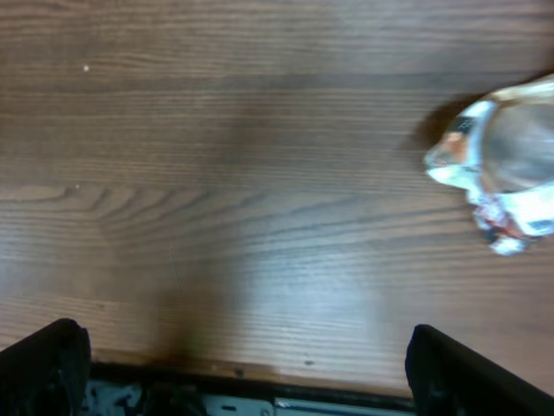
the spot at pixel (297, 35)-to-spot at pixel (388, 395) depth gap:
10.9 centimeters
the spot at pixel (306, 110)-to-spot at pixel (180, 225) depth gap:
4.5 centimeters
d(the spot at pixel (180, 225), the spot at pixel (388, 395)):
26.2 centimeters
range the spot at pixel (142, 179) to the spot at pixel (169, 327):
15.7 centimeters
